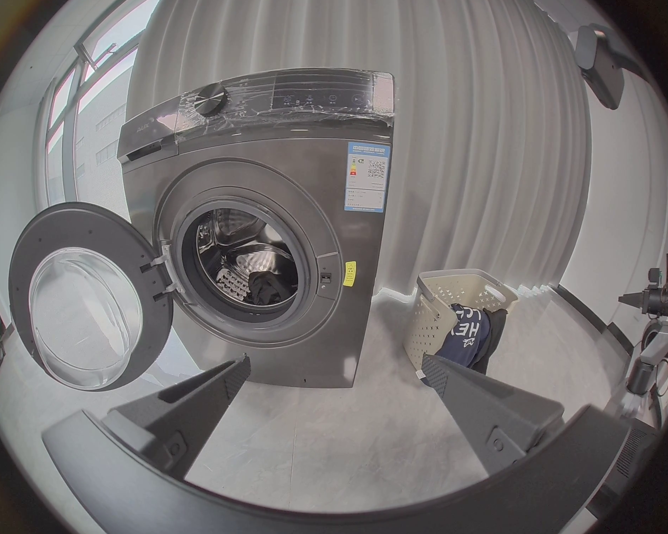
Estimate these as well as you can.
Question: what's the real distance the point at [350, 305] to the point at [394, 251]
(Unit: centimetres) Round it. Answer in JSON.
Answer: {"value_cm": 74}

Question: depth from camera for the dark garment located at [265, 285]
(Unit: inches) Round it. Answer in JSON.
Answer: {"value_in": 21}

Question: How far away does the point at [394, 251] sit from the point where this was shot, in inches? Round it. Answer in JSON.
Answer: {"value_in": 41}

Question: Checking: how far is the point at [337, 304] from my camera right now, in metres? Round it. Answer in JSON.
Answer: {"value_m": 0.39}

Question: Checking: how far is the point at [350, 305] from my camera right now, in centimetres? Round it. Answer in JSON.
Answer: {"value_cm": 39}

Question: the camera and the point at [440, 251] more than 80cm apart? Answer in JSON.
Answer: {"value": true}

